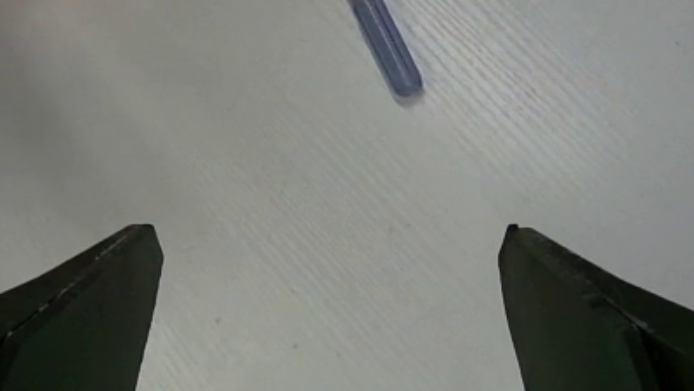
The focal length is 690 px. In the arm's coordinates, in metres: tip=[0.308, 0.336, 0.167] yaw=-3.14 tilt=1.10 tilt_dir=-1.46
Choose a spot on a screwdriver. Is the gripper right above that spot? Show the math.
Screwdriver: at (387, 44)
Where the gripper would land: (407, 276)
Error right in the picture ≈ -0.005 m
Error up in the picture ≈ 0.105 m
Picture right, in the arm's axes = (cos(yaw), sin(yaw)) = (cos(-3.14), sin(-3.14)) = (-1.000, -0.002)
Picture up, in the arm's axes = (-sin(yaw), cos(yaw)) = (0.002, -1.000)
Move = error right × picture right + error up × picture up = -0.005 × (-1.000, -0.002) + 0.105 × (0.002, -1.000) = (0.005, -0.105) m
Goal = tip + move = (0.308, 0.336) + (0.005, -0.105) = (0.313, 0.231) m
Length of the move = √(0.005² + (-0.105)²) = 0.105 m
Lined up (within 0.02 m)? 0.105 ≥ 0.02, so no
